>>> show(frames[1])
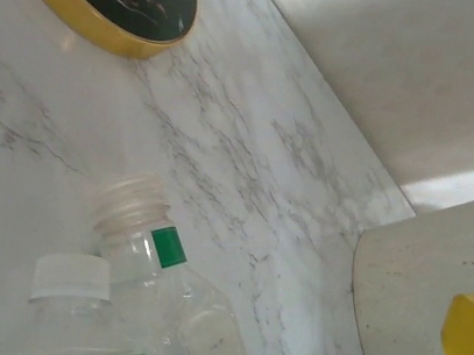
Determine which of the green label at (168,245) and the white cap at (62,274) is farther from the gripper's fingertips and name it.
green label

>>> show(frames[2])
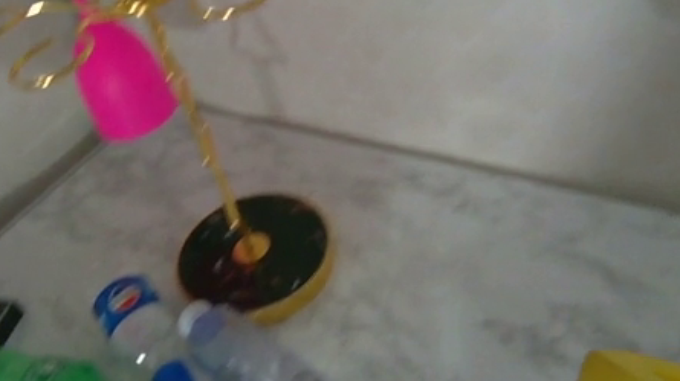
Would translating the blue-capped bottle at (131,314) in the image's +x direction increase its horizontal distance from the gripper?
no

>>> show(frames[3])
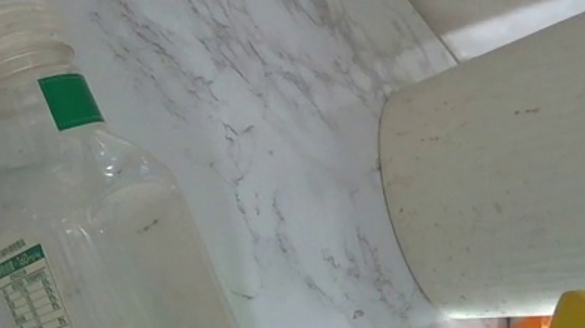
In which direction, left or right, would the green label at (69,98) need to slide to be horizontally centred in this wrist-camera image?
right

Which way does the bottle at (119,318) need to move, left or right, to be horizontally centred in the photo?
right

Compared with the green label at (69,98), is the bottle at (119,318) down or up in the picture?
down

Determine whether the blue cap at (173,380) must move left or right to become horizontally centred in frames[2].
right

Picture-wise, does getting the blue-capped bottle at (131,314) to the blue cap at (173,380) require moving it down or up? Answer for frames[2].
down

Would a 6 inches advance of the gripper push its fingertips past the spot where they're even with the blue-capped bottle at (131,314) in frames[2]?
no

